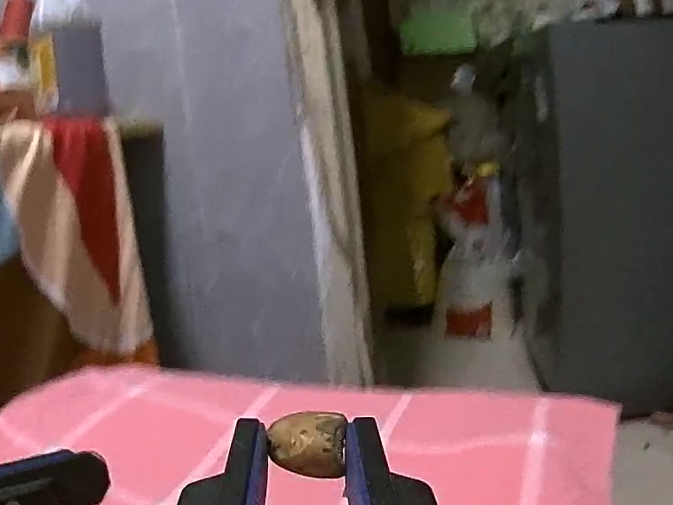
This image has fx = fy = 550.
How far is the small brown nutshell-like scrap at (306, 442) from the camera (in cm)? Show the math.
True size: about 1.5 cm
Edge pixels: (306, 412), (306, 476)
Size in the image = 476 - 412 = 64 px
Distance from the camera = focal length * true size / size in the image = 550 * 1.5 / 64 = 12.9 cm
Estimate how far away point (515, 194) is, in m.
1.486
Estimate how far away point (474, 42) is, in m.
1.557
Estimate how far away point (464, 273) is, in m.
1.572
